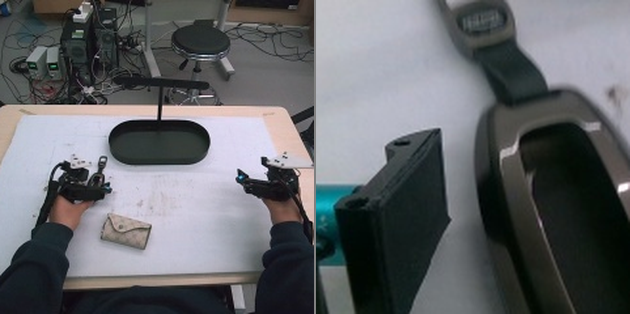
point (316, 169) camera distance	0.12 metres.
point (399, 54) camera distance	0.14 metres.
the dark glossy key fob near (588, 240) camera distance	0.08 metres.
